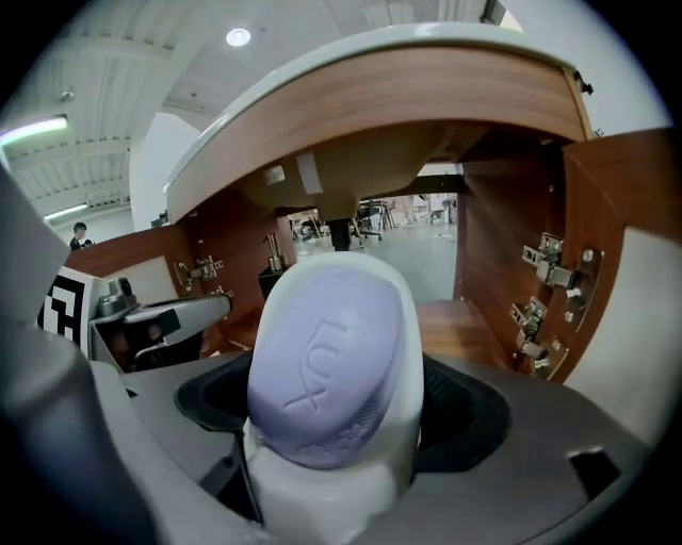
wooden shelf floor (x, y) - (457,318)
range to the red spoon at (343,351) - No red spoon in this image.
